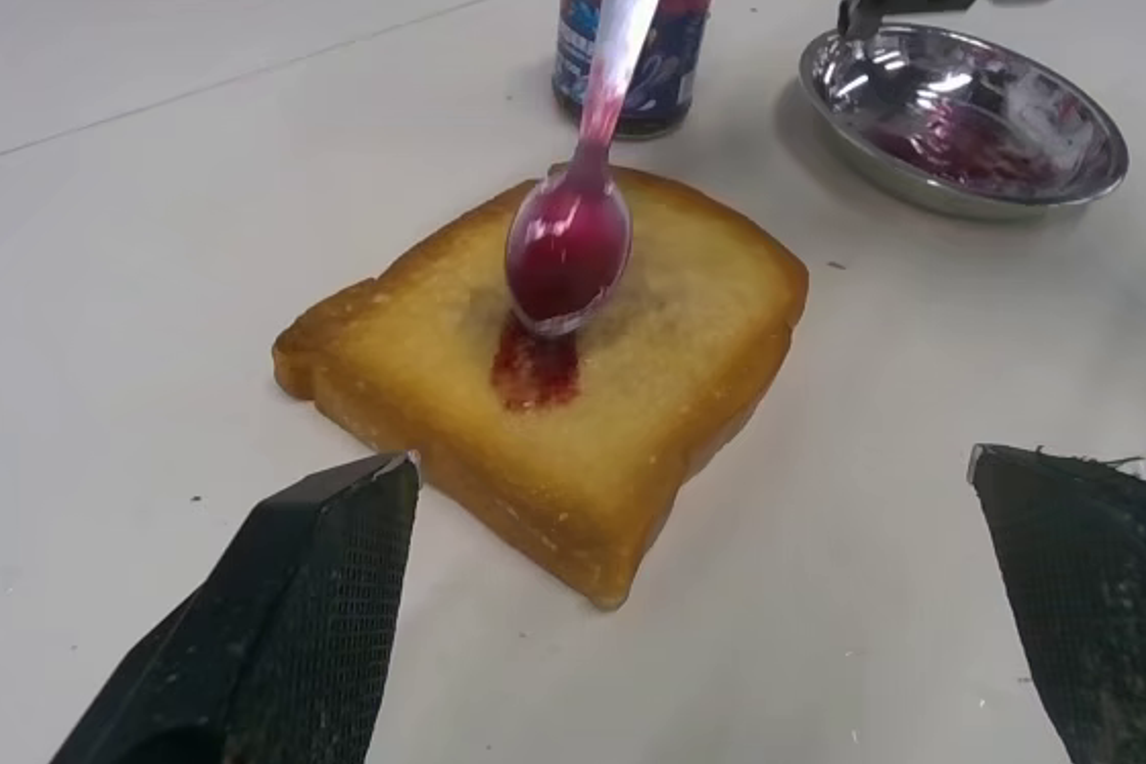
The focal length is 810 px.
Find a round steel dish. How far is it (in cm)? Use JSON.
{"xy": [948, 119], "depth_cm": 36.1}
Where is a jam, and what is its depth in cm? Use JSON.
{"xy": [536, 370], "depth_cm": 21.0}
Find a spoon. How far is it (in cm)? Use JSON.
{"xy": [566, 242], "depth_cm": 19.6}
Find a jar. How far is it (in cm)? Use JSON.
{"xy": [658, 99], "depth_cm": 31.1}
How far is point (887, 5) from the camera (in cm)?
19.6
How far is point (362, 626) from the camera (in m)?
0.083
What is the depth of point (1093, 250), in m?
0.318
